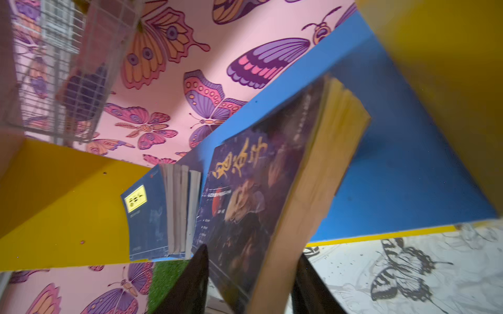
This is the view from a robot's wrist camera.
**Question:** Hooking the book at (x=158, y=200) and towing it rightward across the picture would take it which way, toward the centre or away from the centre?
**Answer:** toward the centre

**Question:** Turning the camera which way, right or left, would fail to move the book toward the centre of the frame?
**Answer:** right

